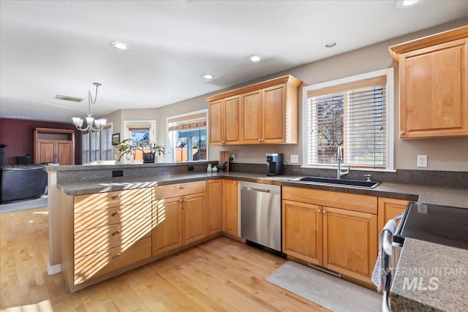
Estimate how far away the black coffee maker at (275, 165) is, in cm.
302.1
